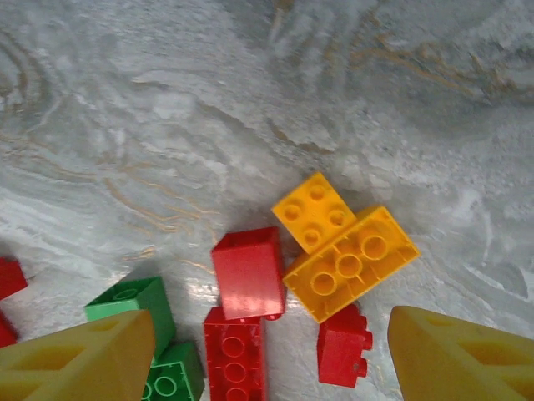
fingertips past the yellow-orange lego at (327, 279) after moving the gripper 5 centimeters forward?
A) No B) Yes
A)
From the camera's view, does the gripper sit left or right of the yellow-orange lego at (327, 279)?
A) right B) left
B)
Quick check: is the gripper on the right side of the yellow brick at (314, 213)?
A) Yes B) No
B)
